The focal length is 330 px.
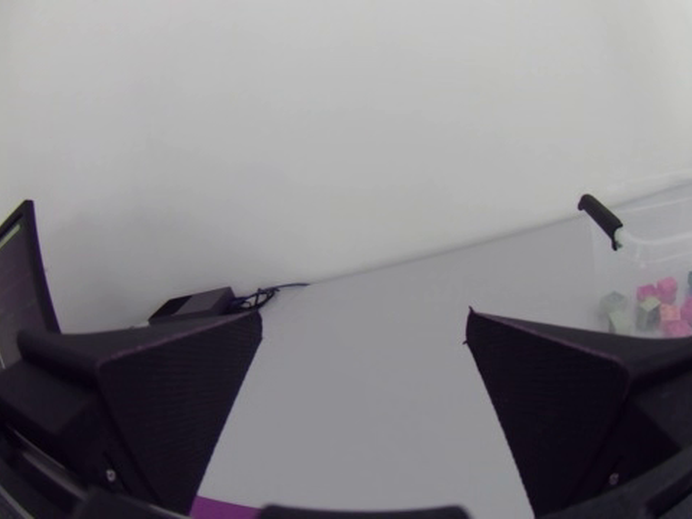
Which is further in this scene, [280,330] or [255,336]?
[280,330]

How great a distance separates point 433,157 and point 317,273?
0.38 m

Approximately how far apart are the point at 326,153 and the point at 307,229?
0.599ft

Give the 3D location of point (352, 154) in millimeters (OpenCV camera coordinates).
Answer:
(13, -221, 666)

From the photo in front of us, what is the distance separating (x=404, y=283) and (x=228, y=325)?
589 mm

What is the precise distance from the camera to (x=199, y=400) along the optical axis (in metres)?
0.07

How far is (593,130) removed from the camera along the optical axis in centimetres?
54.9

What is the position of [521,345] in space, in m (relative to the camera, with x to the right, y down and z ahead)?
(0.043, 0.022, 0.071)

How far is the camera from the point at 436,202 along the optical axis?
68.3 cm

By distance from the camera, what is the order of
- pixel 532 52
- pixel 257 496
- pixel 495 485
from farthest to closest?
1. pixel 532 52
2. pixel 257 496
3. pixel 495 485

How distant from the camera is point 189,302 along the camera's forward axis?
2.592 ft

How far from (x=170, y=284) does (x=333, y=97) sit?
70.8 cm

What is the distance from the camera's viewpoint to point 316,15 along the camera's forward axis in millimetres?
546

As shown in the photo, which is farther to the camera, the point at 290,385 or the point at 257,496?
the point at 290,385

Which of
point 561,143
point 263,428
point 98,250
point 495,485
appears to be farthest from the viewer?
point 98,250

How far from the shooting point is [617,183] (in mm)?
586

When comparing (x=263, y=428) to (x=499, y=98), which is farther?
(x=499, y=98)

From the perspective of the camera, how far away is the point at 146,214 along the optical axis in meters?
0.80

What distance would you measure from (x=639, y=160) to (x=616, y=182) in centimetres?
10.2

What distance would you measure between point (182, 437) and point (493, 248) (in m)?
0.69

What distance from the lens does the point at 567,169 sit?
601mm

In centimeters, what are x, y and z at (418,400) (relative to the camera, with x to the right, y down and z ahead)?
(8.7, 17.5, 37.1)

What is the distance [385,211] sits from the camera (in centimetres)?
70.7
